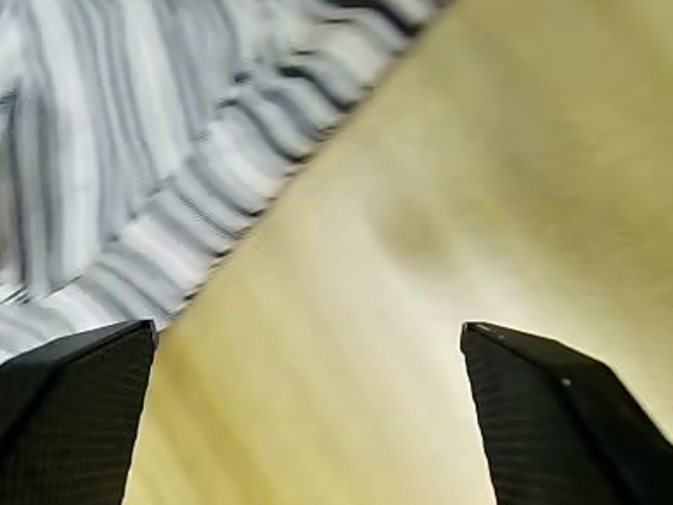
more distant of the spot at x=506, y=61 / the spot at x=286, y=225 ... The spot at x=286, y=225
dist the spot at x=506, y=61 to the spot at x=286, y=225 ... 63 mm
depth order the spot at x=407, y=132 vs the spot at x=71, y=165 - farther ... The spot at x=71, y=165
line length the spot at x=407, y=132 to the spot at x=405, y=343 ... 51 mm
